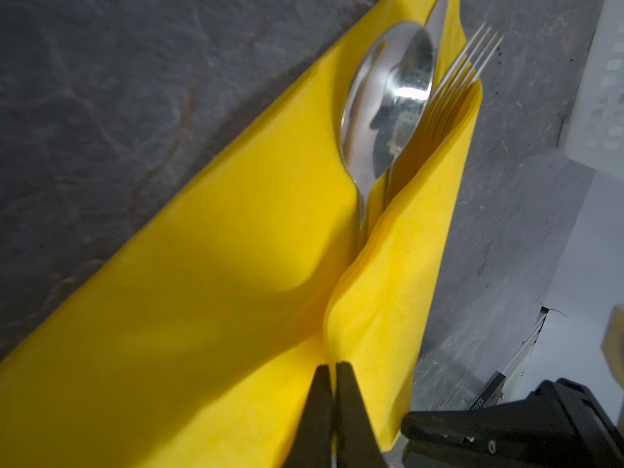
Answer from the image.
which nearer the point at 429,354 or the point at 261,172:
The point at 261,172.
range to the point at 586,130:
7.9 inches.
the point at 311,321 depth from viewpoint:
4.1 inches.
